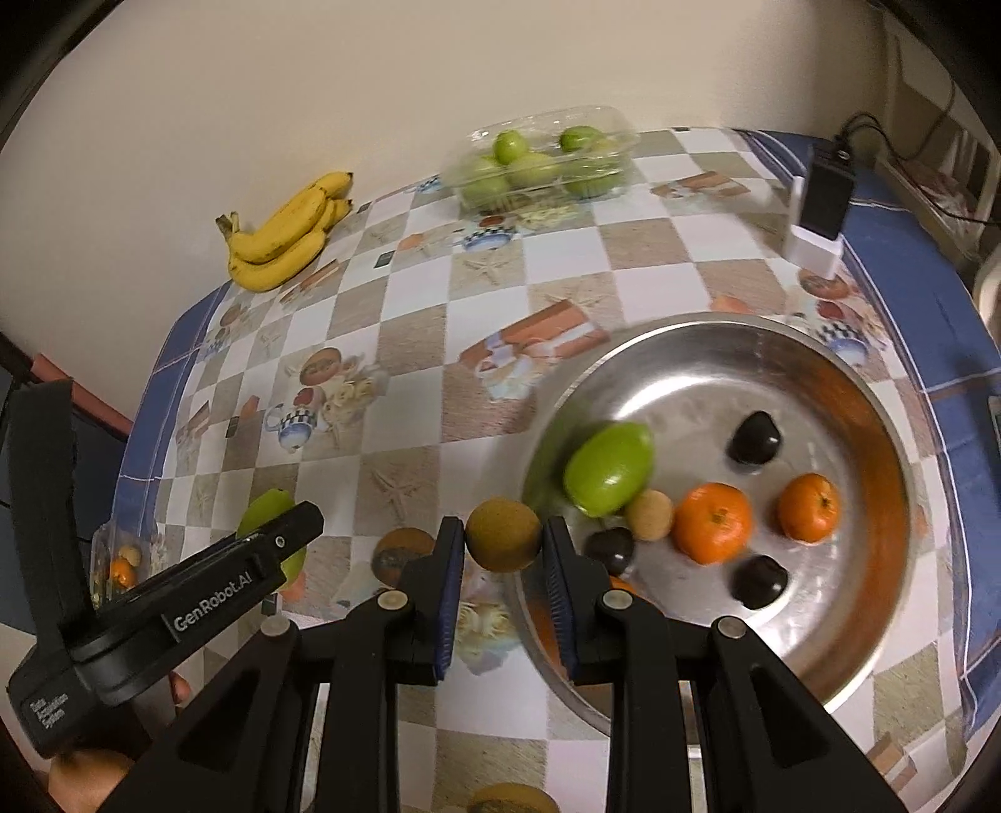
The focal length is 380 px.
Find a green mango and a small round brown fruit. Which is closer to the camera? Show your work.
Green mango: pixel (609, 469), depth ≈ 18.0 cm
Small round brown fruit: pixel (504, 535), depth ≈ 11.5 cm
Depths: 11.5 < 18.0
Closer to the camera: small round brown fruit
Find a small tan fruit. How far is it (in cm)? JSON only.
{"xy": [651, 515], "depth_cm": 17.3}
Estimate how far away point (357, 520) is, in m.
0.25
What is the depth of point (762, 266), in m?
0.23
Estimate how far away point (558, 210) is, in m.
0.31
